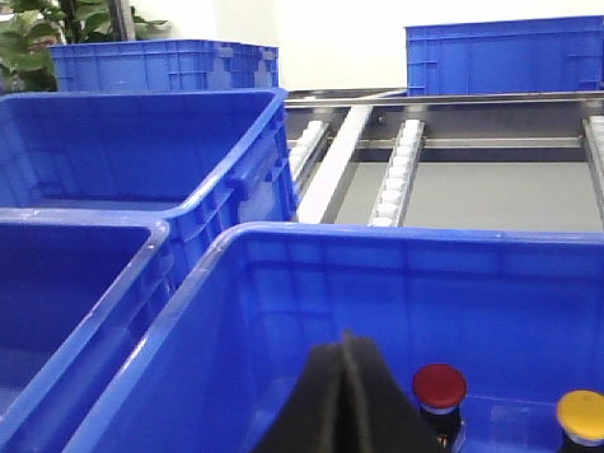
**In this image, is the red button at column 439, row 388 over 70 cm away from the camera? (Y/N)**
N

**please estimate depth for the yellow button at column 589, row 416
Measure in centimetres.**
Maybe 40.6 cm.

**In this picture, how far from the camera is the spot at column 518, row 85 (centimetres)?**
Estimated at 142.5 cm.

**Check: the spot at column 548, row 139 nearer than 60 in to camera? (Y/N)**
Y

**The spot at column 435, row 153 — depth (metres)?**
Close to 1.112 m.

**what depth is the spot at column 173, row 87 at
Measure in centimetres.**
Roughly 161.3 cm from the viewpoint.

